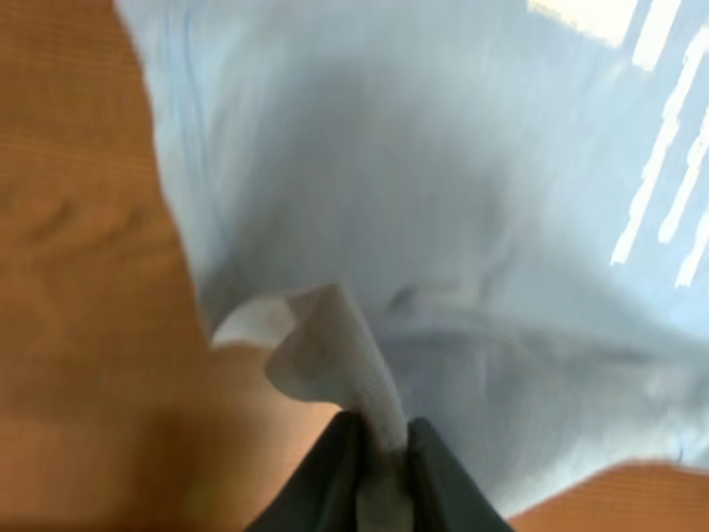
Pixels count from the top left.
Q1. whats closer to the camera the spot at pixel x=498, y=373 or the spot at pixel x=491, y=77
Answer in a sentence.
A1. From the camera's viewpoint, the closer of the spot at pixel x=498, y=373 and the spot at pixel x=491, y=77 is the spot at pixel x=491, y=77.

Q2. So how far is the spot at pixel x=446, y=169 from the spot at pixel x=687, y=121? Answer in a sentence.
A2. Measured in 3D, the distance from the spot at pixel x=446, y=169 to the spot at pixel x=687, y=121 is 4.7 inches.

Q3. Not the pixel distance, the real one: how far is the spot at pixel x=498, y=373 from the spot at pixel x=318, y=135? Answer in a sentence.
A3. The vector from the spot at pixel x=498, y=373 to the spot at pixel x=318, y=135 has a length of 5.9 inches.

